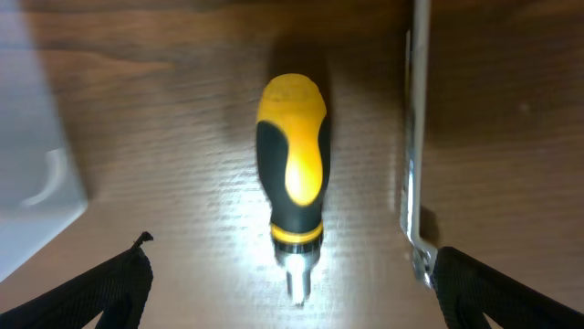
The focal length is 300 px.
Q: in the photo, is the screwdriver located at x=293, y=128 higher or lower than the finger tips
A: Higher
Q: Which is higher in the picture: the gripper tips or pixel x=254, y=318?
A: The gripper tips
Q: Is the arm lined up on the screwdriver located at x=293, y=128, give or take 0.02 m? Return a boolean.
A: False
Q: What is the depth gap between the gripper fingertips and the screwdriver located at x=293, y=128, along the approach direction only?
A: 2.7 cm
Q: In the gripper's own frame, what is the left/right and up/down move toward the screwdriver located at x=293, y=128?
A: Right by 0.1 cm and up by 3.9 cm
